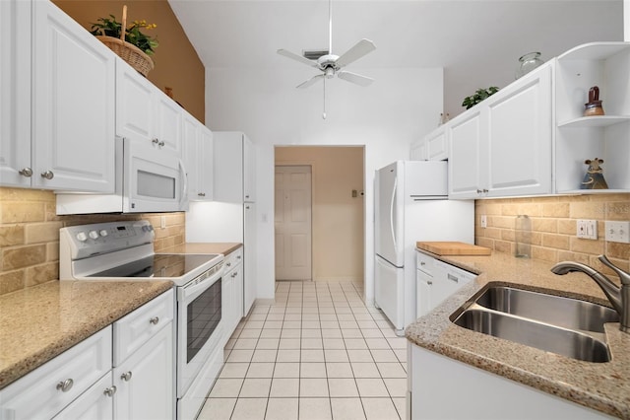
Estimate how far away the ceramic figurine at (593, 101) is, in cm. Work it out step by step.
Endpoints: (594, 85), (594, 115)
Physical size: about 15.8 cm
Size in pixels = 115 - 85 = 30 px
Focal length: about 280 px
Distance = focal length * physical size / size in pixels = 280 * 15.8 / 30 = 147.5 cm
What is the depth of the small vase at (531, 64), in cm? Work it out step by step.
Endpoints: (515, 77), (543, 60)
Physical size: about 22.8 cm
Size in pixels = sqrt((543 - 515)^2 + (77 - 60)^2) = 33 px
Distance = focal length * physical size / size in pixels = 280 * 22.8 / 33 = 193.5 cm
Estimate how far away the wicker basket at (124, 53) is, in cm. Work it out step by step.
Endpoints: (96, 36), (148, 75)
Physical size: about 36.5 cm
Size in pixels = sqrt((148 - 96)^2 + (75 - 36)^2) = 65 px
Distance = focal length * physical size / size in pixels = 280 * 36.5 / 65 = 157.2 cm
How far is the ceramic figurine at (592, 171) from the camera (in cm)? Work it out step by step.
Endpoints: (595, 157), (595, 189)
Physical size: about 17.2 cm
Size in pixels = 189 - 157 = 32 px
Distance = focal length * physical size / size in pixels = 280 * 17.2 / 32 = 150.5 cm
